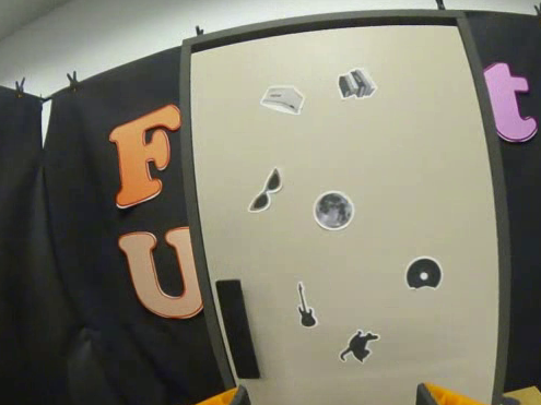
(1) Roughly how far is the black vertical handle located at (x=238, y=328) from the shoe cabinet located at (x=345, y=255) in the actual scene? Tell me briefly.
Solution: They're about 5.8 inches apart.
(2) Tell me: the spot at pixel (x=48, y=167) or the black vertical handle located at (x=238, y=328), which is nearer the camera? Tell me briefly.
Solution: The black vertical handle located at (x=238, y=328) is nearer the lens.
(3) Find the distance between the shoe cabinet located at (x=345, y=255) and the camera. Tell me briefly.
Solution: The shoe cabinet located at (x=345, y=255) sits about 13.6 inches away.
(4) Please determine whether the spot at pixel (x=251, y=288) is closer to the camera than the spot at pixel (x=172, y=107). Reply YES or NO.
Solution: YES
